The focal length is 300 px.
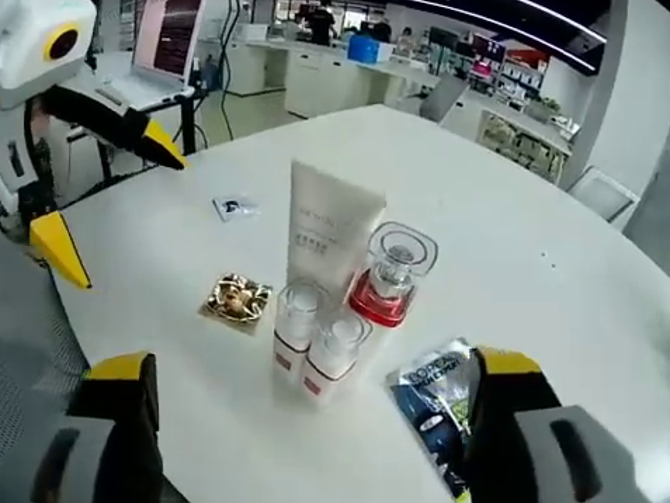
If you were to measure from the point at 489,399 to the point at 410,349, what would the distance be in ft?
0.777

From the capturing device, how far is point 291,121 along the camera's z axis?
8.827 feet

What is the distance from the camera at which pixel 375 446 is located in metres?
0.217

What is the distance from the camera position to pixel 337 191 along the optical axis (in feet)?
0.524

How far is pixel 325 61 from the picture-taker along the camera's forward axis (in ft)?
7.708

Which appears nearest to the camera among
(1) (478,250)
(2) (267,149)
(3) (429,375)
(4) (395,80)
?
(3) (429,375)

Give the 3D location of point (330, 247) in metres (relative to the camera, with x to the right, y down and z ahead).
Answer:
(-0.003, -0.002, 0.178)

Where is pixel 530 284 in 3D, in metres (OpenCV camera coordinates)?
(0.321, 0.061, 0.408)

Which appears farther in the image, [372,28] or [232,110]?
[372,28]

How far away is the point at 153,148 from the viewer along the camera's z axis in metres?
0.189

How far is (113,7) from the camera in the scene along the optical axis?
8.084 feet

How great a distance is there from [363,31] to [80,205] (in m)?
5.646

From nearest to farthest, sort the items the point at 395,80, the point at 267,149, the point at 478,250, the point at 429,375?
1. the point at 429,375
2. the point at 478,250
3. the point at 267,149
4. the point at 395,80

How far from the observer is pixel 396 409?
0.245 m

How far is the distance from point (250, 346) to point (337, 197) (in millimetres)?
183

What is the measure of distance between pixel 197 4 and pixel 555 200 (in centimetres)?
104.4

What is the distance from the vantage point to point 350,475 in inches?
7.63

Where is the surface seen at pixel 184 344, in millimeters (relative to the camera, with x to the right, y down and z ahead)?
(-143, 94, 252)

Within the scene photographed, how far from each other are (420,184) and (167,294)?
0.505m

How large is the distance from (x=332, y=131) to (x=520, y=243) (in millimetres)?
530

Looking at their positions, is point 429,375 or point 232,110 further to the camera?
point 232,110

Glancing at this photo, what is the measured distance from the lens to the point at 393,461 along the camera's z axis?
0.207 metres

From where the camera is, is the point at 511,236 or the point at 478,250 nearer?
the point at 478,250
